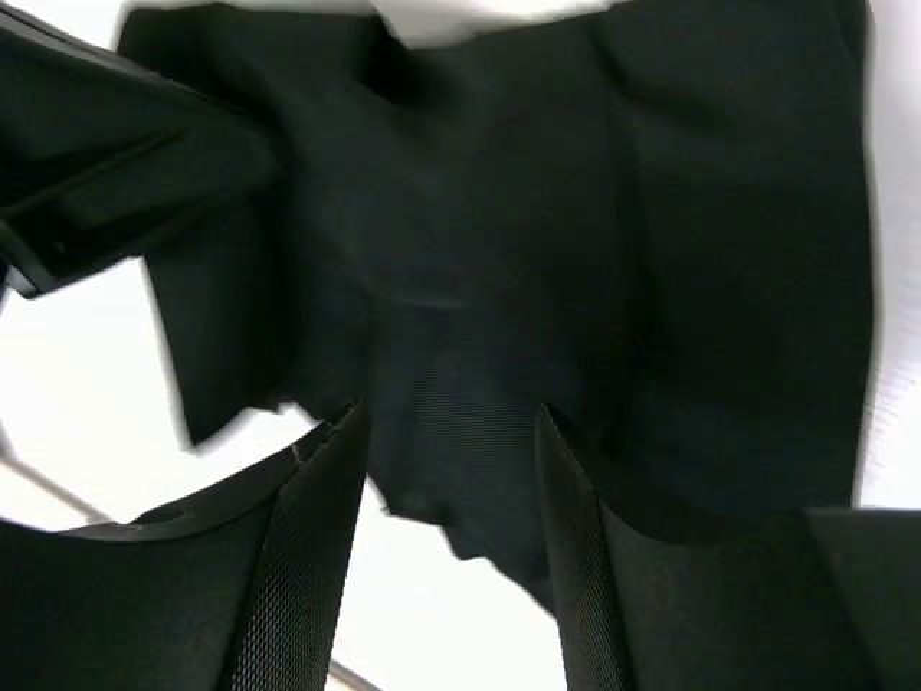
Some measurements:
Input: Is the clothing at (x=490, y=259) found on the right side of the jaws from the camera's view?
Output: Yes
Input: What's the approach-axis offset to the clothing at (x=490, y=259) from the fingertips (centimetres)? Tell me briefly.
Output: Roughly 6.0 cm.
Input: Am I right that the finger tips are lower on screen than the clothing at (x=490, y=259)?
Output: Yes.
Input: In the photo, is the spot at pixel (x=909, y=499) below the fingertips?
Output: Yes.
